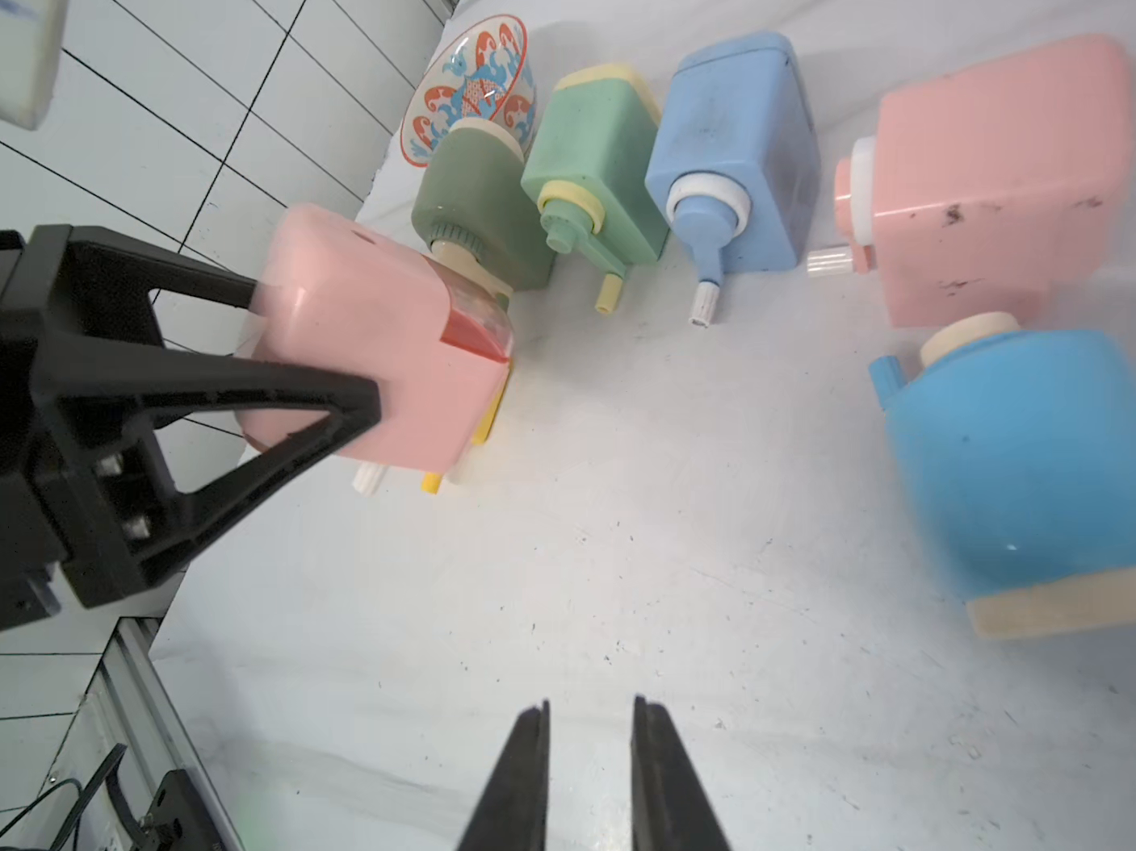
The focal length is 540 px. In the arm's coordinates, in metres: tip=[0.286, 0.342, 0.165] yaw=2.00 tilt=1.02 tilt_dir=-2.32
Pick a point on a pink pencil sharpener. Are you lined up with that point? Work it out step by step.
Pink pencil sharpener: at (987, 182)
Where the gripper would land if it went straight down: (797, 719)
Offset right in the image ≈ 0.094 m
Offset up in the image ≈ 0.135 m
Image right, in the arm's axes = (cos(yaw), sin(yaw)) = (cos(2.00), sin(2.00)) = (-0.416, 0.909)
Image up, in the arm's axes = (-sin(yaw), cos(yaw)) = (-0.909, -0.416)
Move = offset right * image right + offset up * image up = 0.094 * (-0.416, 0.909) + 0.135 * (-0.909, -0.416) = (-0.162, 0.029) m
Goal = tip + move = (0.286, 0.342) + (-0.162, 0.029) = (0.124, 0.371) m
Distance to move = sqrt((-0.162)^2 + 0.029^2) = 0.165 m
Lined up (within 0.02 m)? 0.165 >= 0.02, so no
